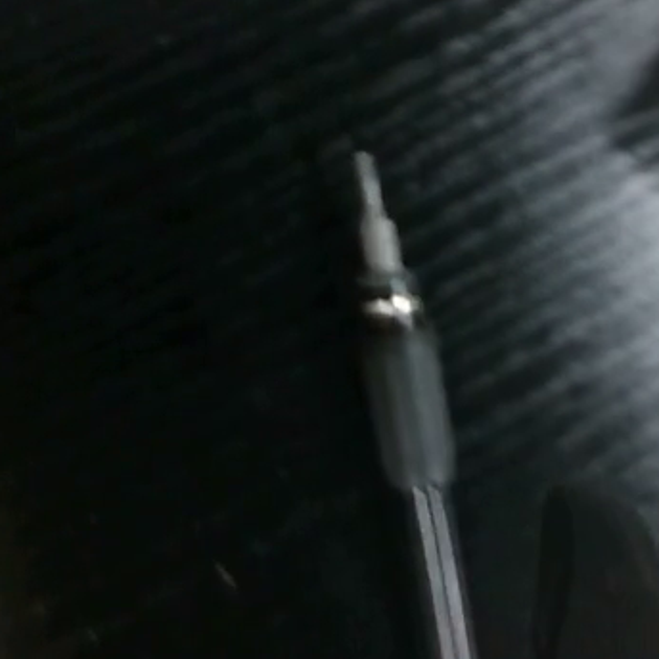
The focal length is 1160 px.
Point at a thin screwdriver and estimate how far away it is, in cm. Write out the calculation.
Pixel: (403, 374)
Edge pixels: (384, 470), (455, 458)
Apparent size = sqrt((455 - 384)^2 + (470 - 458)^2) = 72 px
Real size: about 1.2 cm
Depth = focal length * real size / apparent size = 1160 * 1.2 / 72 = 19.3 cm
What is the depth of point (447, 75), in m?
0.176
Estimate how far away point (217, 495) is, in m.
0.185
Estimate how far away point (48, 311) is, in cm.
17.4
